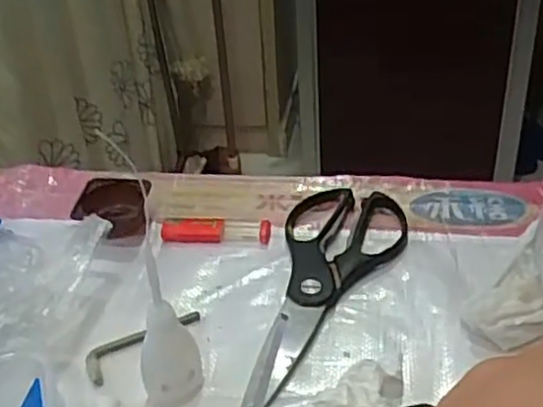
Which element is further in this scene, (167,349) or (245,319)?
(245,319)

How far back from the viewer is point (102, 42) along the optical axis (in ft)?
4.794

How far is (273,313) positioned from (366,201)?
133mm

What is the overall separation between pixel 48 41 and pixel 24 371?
0.943 meters

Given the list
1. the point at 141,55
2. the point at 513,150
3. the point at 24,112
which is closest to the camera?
the point at 24,112

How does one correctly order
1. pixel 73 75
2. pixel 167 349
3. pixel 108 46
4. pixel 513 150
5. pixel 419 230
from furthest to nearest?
pixel 513 150 → pixel 108 46 → pixel 73 75 → pixel 419 230 → pixel 167 349

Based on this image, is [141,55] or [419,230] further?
[141,55]

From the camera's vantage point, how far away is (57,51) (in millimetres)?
1270

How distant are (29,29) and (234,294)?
84.9cm

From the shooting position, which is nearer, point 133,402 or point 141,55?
point 133,402

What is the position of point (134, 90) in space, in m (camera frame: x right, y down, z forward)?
(-0.321, -0.263, 1.625)

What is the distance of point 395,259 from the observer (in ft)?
1.628

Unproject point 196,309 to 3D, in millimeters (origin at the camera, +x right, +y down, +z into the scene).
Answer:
(-51, 71, 470)

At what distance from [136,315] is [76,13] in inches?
39.73

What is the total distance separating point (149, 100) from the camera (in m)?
1.712

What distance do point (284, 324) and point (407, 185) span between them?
7.70 inches

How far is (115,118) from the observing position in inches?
59.91

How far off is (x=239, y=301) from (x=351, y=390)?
11.8 centimetres

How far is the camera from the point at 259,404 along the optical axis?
0.396 meters

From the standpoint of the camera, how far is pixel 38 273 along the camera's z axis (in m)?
0.440

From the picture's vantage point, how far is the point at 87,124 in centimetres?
140.4

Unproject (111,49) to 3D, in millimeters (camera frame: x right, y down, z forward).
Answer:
(-346, -333, 1503)

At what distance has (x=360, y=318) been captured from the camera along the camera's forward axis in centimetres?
45.1
